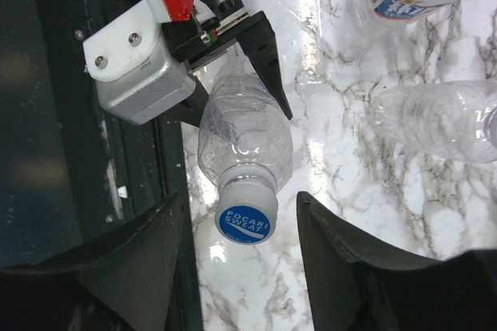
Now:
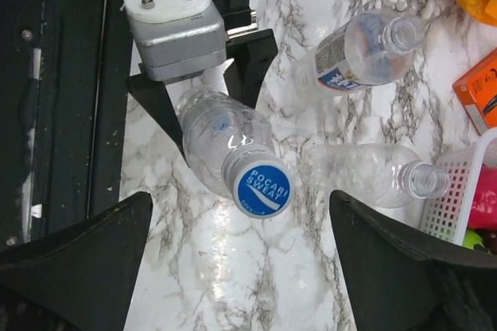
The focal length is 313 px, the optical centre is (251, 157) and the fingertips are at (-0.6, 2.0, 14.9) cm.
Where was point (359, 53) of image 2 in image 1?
out of view
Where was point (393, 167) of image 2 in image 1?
[478, 111]
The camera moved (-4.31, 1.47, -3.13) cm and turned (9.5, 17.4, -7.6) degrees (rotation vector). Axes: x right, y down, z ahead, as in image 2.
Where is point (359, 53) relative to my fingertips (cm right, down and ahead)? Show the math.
Match in image 1: out of view, so can't triangulate
Depth by eye: about 28.1 cm
Right of the camera = (x - centre x) * depth / focal length = (359 - 251) * 28.1 / 313 = 9.7 cm
Down from the camera = (y - centre y) * depth / focal length = (53 - 157) * 28.1 / 313 = -9.3 cm
From the fingertips = (right, down, depth) - fingertips = (9.7, -9.3, 28.1) - (-0.6, 2.0, 14.9) = (10.3, -11.3, 13.2) cm
Would the fingertips close on that exact spot? no
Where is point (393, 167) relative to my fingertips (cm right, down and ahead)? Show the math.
Match in image 1: (478, 111)
Lens distortion: small
With the camera's turn undone = (478, 111) rotated by (-9.5, -17.4, 7.6) degrees = (356, 186)
Disparity in x = 356 - 393 = -37 px
Pixels from centre = 356 - 251 = 105 px
Depth = (focal length * move right - pixels from centre * move ahead) / disparity = (313 * (-4.31) - 105 * (-3.13)) / (-37) = (-1349.03 - (-328.65)) / (-37) = -1020.38 / (-37) = 27.6 cm
Right of the camera = (x - centre x) * depth / focal length = (393 - 251) * 27.6 / 313 = 12.5 cm
Down from the camera = (y - centre y) * depth / focal length = (167 - 157) * 27.6 / 313 = 0.9 cm
From the fingertips = (right, down, depth) - fingertips = (12.5, 0.9, 27.6) - (-0.6, 2.0, 14.9) = (13.1, -1.1, 12.7) cm
Would the fingertips close on that exact spot? no
